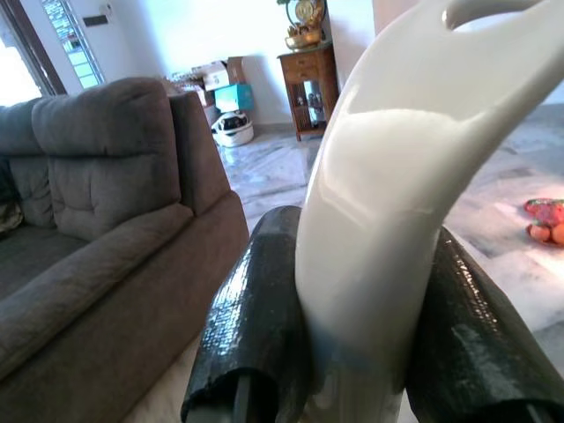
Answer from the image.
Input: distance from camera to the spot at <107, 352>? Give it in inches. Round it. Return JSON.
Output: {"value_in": 37}
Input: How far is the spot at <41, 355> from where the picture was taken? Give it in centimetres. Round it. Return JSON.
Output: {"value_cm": 84}
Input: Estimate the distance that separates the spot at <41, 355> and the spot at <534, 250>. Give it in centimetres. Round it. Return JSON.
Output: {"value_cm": 160}
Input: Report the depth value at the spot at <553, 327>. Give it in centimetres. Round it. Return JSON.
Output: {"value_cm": 104}
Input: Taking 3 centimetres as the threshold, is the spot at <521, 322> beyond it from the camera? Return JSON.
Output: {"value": true}
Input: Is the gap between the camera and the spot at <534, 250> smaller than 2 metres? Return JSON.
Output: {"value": true}
